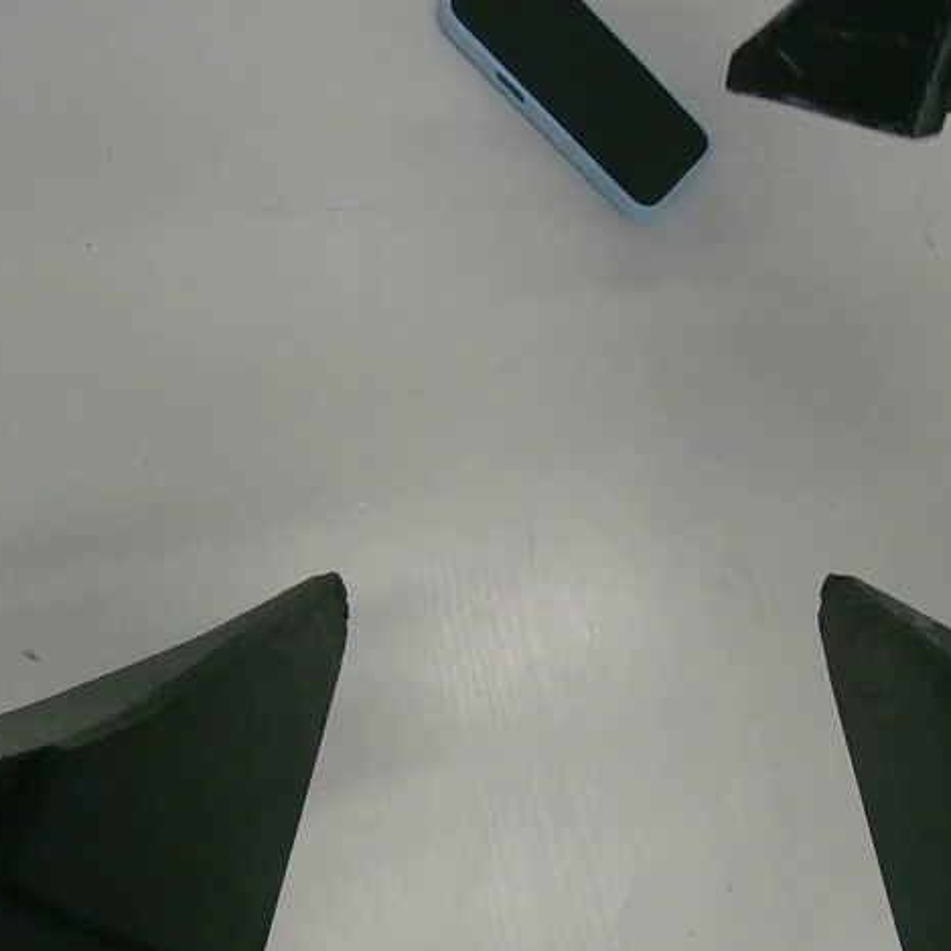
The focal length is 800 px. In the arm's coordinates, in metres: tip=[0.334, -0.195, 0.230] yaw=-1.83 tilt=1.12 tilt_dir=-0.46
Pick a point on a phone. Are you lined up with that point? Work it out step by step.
Phone: pixel (548, 51)
Going straight down, the gripper lands at: (396, 628)
Error right in the image ≈ 0.061 m
Error up in the image ≈ 0.294 m
Image right, in the arm's axes = (cos(yaw), sin(yaw)) = (cos(-1.83), sin(-1.83)) = (-0.256, -0.967)
Image up, in the arm's axes = (-sin(yaw), cos(yaw)) = (0.967, -0.256)
Move = error right × image right + error up × image up = 0.061 × (-0.256, -0.967) + 0.294 × (0.967, -0.256) = (0.269, -0.134) m
Goal = tip + move = (0.334, -0.195) + (0.269, -0.134) = (0.603, -0.329) m
Distance to move = √(0.269² + (-0.134)²) = 0.301 m
Lined up (within 0.02 m)? 0.301 ≥ 0.02, so no
